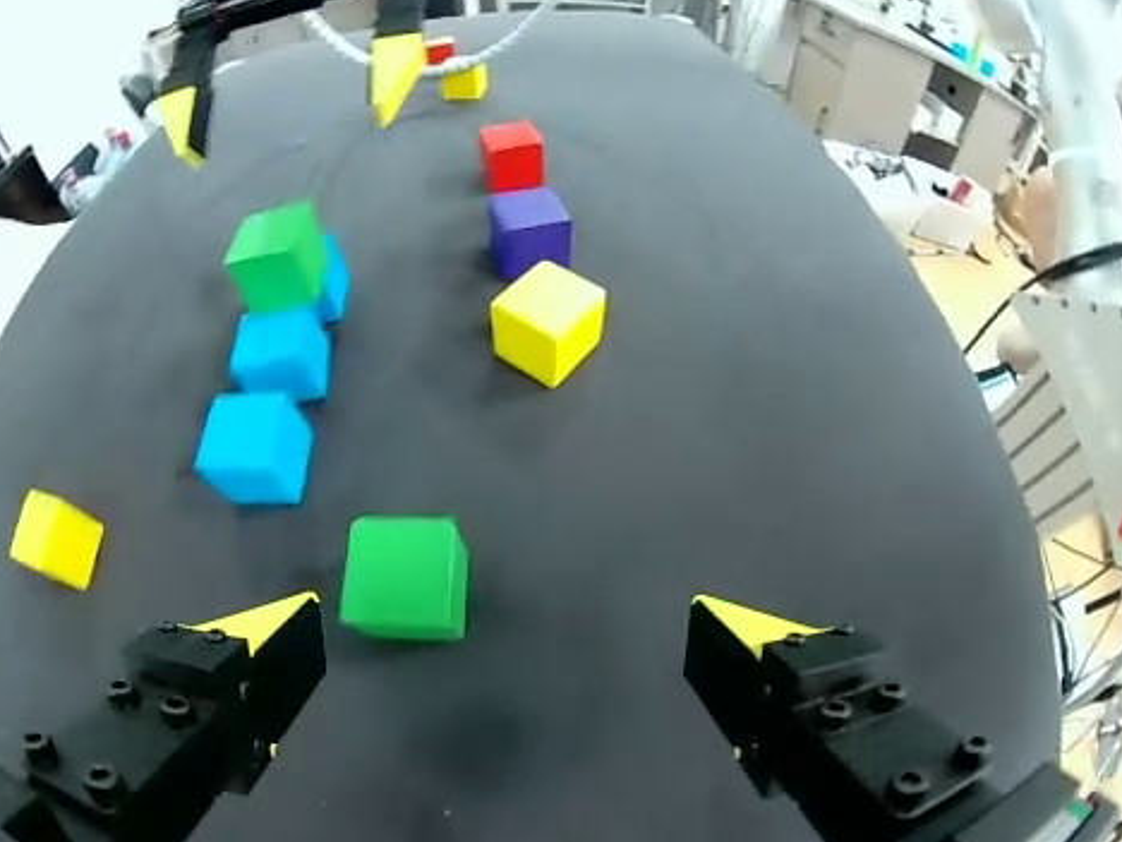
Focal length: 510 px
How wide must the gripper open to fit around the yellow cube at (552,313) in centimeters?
About 4.4 centimetres across.
